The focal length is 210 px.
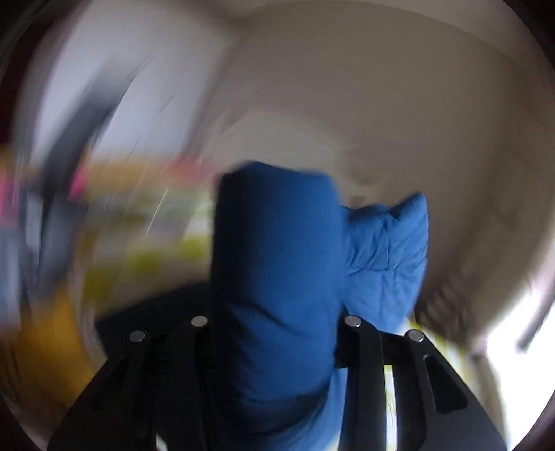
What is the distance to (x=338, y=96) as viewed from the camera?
121.4cm

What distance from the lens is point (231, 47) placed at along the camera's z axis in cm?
163.5

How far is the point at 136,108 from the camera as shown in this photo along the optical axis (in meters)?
1.404

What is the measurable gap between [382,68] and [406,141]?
1.853ft

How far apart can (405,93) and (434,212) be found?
0.755 metres

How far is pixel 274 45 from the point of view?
1.398 m

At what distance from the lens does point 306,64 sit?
4.215 ft

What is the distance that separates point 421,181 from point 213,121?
177.0 centimetres

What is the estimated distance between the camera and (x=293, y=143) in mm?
1399

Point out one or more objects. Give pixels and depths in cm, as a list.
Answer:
- blue garment (277, 256): 7.2 cm

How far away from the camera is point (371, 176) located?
1162 millimetres

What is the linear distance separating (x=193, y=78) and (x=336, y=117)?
1512 millimetres

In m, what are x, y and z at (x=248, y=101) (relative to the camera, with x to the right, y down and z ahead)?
(-0.240, -1.061, 1.567)

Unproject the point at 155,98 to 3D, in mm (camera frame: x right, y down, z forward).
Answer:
(-1129, -1210, 1501)

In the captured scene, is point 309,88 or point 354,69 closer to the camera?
point 354,69

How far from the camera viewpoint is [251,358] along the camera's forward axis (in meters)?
0.066

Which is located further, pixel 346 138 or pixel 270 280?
pixel 346 138
